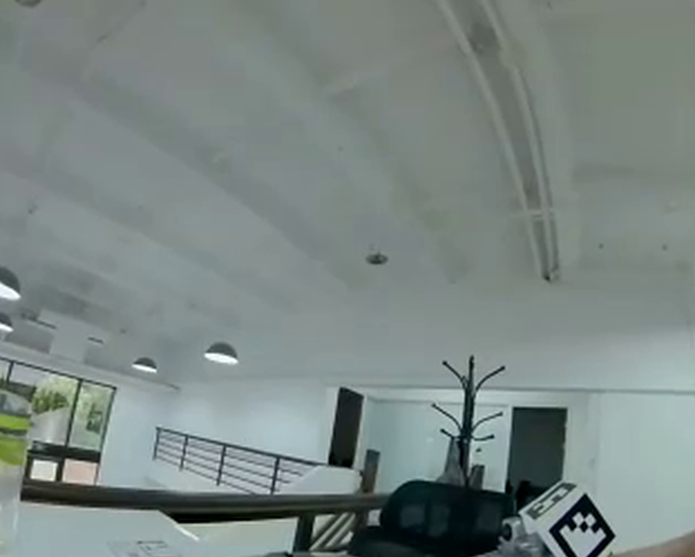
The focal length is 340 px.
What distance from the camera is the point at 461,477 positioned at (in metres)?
1.330

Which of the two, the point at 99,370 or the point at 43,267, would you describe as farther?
the point at 99,370

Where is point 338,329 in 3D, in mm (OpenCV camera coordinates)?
(-127, 776, 5206)

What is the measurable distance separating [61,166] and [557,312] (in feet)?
18.958

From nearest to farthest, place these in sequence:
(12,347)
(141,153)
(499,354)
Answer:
(141,153) → (499,354) → (12,347)

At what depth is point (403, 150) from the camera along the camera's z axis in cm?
307.4

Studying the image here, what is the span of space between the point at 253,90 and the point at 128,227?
2434mm

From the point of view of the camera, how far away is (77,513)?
0.348 m

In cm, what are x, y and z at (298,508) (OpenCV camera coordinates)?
(-14.6, 76.6, 94.8)

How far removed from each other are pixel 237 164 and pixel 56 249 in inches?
124.28

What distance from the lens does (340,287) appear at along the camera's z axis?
519.8 cm

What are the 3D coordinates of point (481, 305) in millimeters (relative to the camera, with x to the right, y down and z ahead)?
(1716, 286, 4357)

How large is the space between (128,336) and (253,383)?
113.84 inches

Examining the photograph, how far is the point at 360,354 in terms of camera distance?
15.923ft

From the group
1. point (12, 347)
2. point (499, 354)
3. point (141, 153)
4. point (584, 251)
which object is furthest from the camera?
point (12, 347)

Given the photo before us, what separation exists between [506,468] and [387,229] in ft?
13.546

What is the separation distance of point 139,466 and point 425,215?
6712 millimetres

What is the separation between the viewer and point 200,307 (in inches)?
224.49

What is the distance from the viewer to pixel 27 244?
3743mm

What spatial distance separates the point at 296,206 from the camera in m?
3.827

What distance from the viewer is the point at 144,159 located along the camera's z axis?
10.379 ft

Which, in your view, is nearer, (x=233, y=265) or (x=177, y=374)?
(x=233, y=265)
